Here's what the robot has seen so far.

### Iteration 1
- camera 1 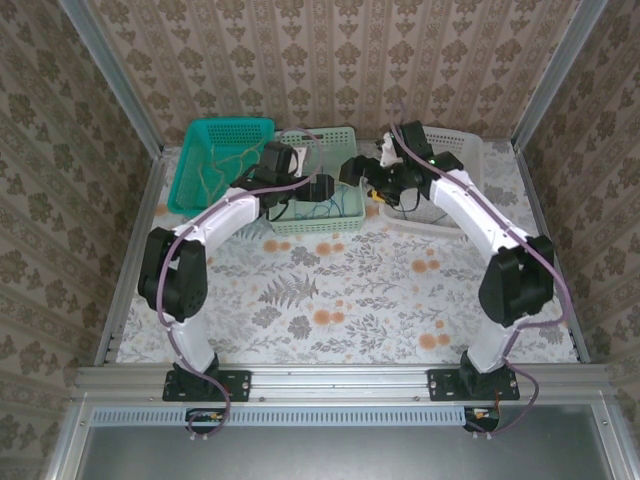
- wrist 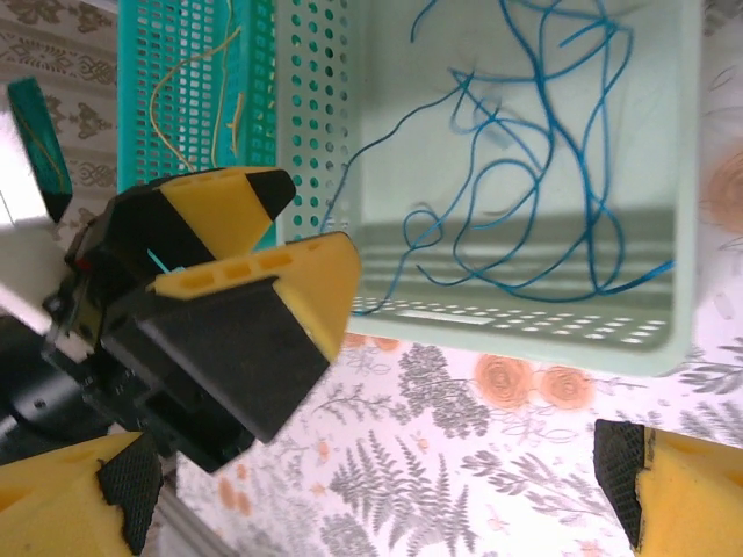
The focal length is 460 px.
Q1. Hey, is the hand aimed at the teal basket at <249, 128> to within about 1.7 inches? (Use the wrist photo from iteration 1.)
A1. nope


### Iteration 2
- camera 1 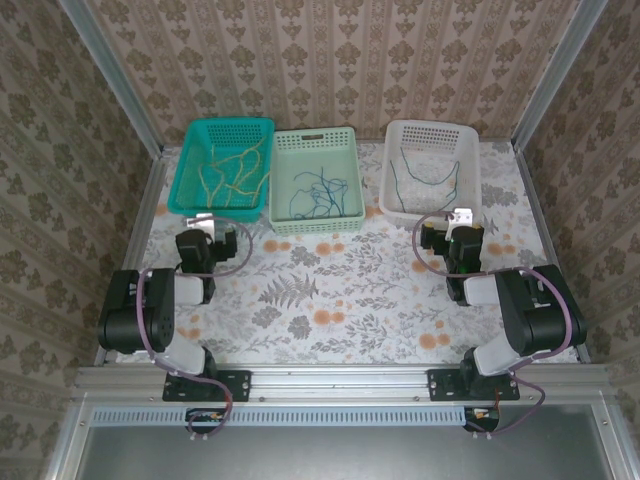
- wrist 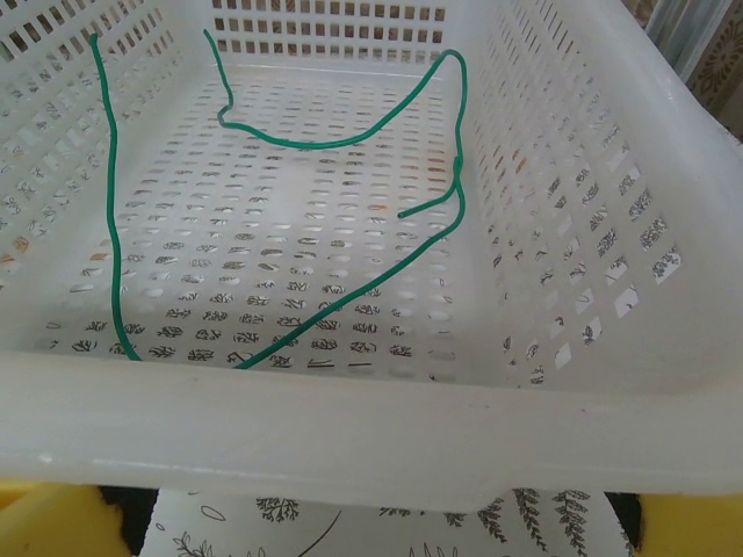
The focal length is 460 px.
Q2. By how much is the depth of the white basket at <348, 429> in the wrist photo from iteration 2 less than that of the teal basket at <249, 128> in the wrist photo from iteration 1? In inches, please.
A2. 10.0 inches

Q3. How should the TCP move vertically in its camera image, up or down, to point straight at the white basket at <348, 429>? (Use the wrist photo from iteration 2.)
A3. up

